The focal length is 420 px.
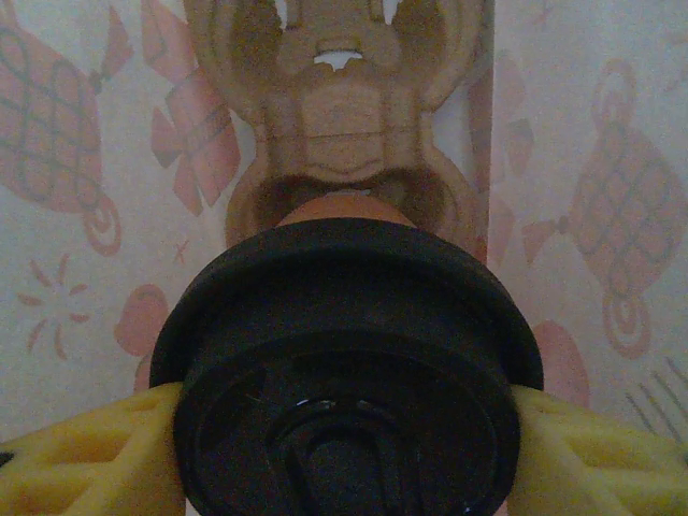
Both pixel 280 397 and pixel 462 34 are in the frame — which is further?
pixel 462 34

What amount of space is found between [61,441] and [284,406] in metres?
0.038

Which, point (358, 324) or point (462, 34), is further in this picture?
point (462, 34)

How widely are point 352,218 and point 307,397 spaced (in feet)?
0.111

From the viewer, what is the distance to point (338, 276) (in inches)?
2.91

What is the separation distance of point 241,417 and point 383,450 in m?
0.026

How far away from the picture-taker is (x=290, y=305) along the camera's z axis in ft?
0.232

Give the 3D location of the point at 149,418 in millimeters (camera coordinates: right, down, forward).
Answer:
(-34, 29, 75)

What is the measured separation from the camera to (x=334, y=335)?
0.214ft

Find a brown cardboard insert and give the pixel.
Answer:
(338,118)

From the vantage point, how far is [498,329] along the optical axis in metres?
0.085

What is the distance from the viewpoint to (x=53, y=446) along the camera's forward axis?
6.9 cm

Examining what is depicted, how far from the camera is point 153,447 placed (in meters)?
0.072

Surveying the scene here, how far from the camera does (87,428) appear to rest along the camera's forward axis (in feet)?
0.236

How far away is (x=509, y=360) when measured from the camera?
0.089m

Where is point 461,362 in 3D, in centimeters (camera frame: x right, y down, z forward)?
(1.9, 1.7, 6.8)

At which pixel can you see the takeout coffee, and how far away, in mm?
(344, 366), 70 mm

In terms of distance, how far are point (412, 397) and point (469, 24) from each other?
142 millimetres

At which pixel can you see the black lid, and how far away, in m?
(344, 269), 0.076 m
